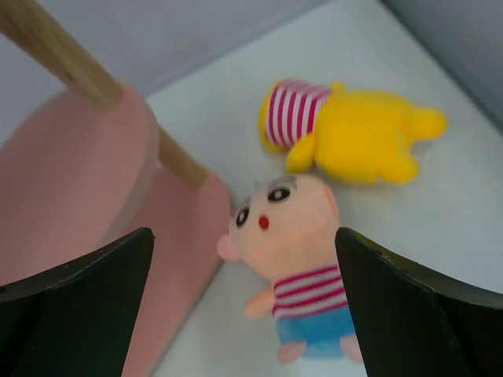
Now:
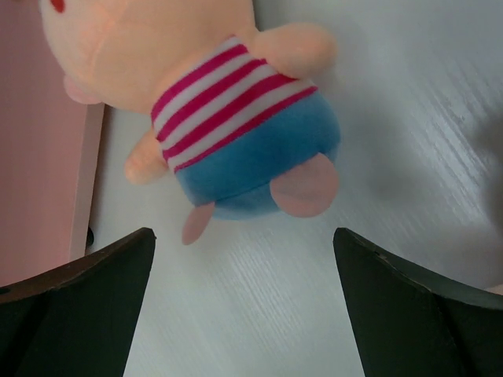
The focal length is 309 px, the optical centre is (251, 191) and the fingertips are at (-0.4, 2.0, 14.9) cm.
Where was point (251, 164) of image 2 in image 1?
[332, 326]
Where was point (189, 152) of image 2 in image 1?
[297, 310]
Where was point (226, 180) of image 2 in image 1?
[316, 331]
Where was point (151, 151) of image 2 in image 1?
[267, 302]
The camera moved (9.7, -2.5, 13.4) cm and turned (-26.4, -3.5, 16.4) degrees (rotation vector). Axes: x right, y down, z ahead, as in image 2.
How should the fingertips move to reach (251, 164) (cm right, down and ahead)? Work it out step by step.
Match in image 1: (332, 326)
Lens distortion: small
With the camera's turn undone = (332, 326) rotated by (26.4, 3.5, -16.4) degrees = (360, 150)
Parallax in x = 360 - 251 = 109 px
Pixels from centre = 360 - 251 = 109 px
Depth = (focal length × move right - pixels from centre × move ahead) / parallax = (309 × 9.7 - 109 × 13.4) / 109 = (2997.3 - 1460.6) / 109 = 1536.7 / 109 = 14.1 cm
Right of the camera = (x - centre x) × depth / focal length = (251 - 251) × 14.1 / 309 = 0.0 cm
Down from the camera = (y - centre y) × depth / focal length = (164 - 191) × 14.1 / 309 = -1.2 cm
From the fingertips = (right, down, depth) - fingertips = (0.0, -1.2, 14.1) - (-0.4, 2.0, 14.9) = (0.4, -3.2, -0.8) cm
Between the fingers? no
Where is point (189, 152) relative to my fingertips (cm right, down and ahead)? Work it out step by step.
Match in image 1: (297, 310)
Lens distortion: small
With the camera's turn undone = (297, 310) rotated by (26.4, 3.5, -16.4) degrees = (324, 145)
Parallax in x = 324 - 189 = 135 px
Pixels from centre = 324 - 251 = 73 px
Depth = (focal length × move right - pixels from centre × move ahead) / parallax = (309 × 9.7 - 73 × 13.4) / 135 = (2997.3 - 978.2) / 135 = 2019.1 / 135 = 15.0 cm
Right of the camera = (x - centre x) × depth / focal length = (189 - 251) × 15.0 / 309 = -3.0 cm
Down from the camera = (y - centre y) × depth / focal length = (152 - 191) × 15.0 / 309 = -1.9 cm
From the fingertips = (right, down, depth) - fingertips = (-3.0, -1.9, 15.0) - (-0.4, 2.0, 14.9) = (-2.6, -3.9, 0.1) cm
Between the fingers? no
